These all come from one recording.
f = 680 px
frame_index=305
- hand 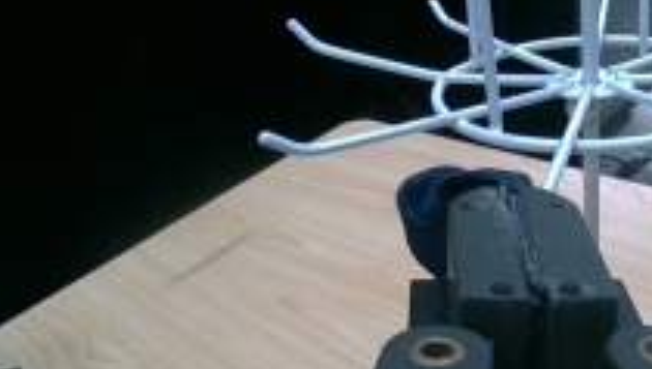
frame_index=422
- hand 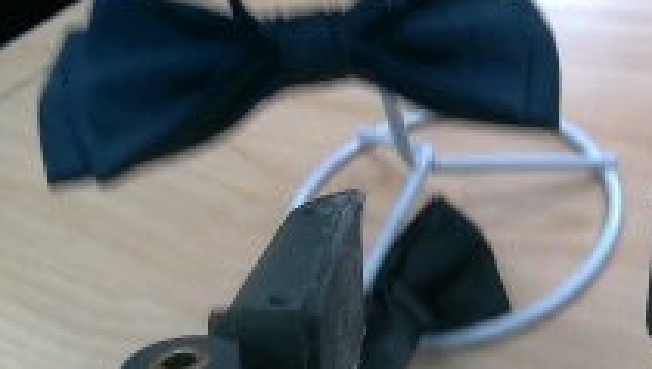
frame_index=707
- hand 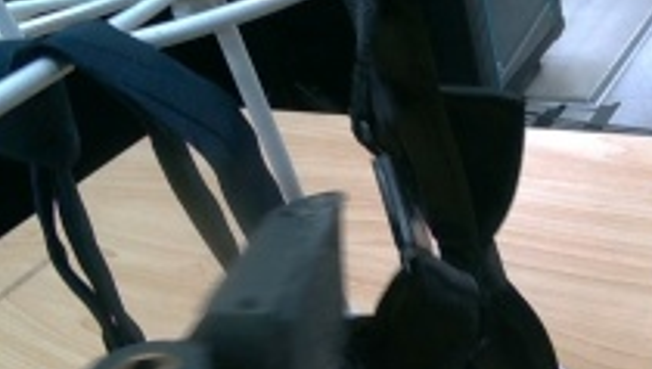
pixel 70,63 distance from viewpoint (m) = 0.117
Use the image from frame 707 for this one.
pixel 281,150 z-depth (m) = 0.195
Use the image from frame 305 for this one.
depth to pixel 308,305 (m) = 0.463
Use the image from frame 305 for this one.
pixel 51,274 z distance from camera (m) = 1.119
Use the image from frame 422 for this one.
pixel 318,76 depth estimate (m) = 0.151
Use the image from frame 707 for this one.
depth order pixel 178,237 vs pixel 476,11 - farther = pixel 476,11
